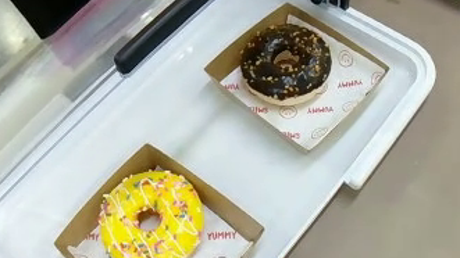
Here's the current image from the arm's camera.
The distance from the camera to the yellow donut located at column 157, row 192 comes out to 0.436 metres.
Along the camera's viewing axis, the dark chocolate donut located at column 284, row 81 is 0.489 metres out.
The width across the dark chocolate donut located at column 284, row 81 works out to 0.092 metres.
